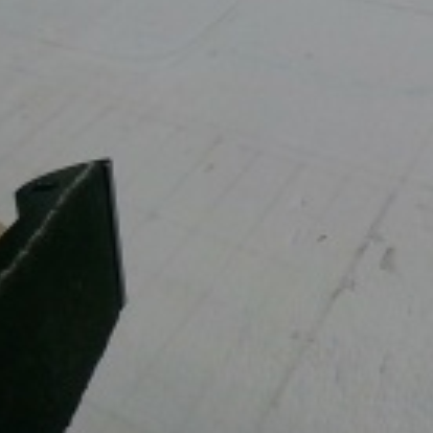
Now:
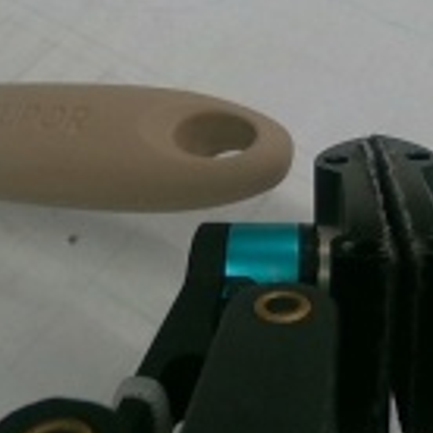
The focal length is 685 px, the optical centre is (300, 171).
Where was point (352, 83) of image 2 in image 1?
[255, 95]
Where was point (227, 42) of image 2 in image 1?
[180, 84]
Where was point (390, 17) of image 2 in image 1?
[277, 62]
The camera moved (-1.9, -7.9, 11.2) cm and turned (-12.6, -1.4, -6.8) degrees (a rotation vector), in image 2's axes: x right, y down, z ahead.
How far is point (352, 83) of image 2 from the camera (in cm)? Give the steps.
In image 1: (255, 95)
Lens distortion: small
Corrected for the turn = (255, 95) rotated by (12.6, 1.4, 6.8) degrees = (289, -68)
Disparity in y = -68 - 83 = -151 px
Pixels from centre = -68 - 171 = -239 px
Depth = (focal length * move down - pixels from centre * move ahead) / disparity = (685 * (-7.9) - (-239) * 11.2) / (-151) = (-5411.5 - (-2676.8)) / (-151) = -2734.7 / (-151) = 18.1 cm
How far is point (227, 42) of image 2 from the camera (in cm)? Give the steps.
In image 1: (180, 84)
Lens distortion: small
Corrected for the turn = (180, 84) rotated by (12.6, 1.4, 6.8) degrees = (212, -89)
Disparity in y = -89 - 42 = -131 px
Pixels from centre = -89 - 171 = -260 px
Depth = (focal length * move down - pixels from centre * move ahead) / disparity = (685 * (-7.9) - (-260) * 11.2) / (-131) = (-5411.5 - (-2912)) / (-131) = -2499.5 / (-131) = 19.1 cm
